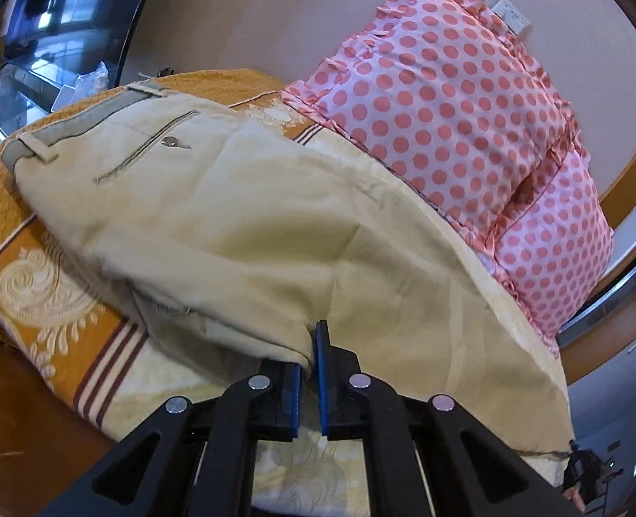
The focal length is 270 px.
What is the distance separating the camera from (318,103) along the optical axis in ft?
1.401

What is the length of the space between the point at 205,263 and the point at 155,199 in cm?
5.8

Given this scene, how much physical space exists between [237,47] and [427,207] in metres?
0.548

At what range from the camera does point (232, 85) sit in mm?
326

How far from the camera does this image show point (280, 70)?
0.479 metres

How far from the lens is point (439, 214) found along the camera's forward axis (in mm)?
456

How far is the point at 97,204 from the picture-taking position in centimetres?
10.5

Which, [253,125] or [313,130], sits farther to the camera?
[313,130]

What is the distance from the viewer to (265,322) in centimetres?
9.9

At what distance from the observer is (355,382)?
0.073 m

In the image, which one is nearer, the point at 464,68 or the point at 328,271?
the point at 328,271

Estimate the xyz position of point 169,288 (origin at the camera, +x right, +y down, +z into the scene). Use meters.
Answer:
(-0.059, 0.012, 0.095)

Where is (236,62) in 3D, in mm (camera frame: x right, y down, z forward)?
(-185, -458, 479)

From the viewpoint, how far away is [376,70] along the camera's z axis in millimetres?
360

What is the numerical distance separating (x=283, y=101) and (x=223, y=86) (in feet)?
0.354

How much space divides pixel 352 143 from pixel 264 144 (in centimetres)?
25.1

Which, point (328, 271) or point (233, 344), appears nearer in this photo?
point (233, 344)

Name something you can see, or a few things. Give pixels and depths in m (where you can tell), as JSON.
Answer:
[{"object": "dark screen", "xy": [51, 18]}, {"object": "buttoned back pocket", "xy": [146, 146], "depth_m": 0.151}]
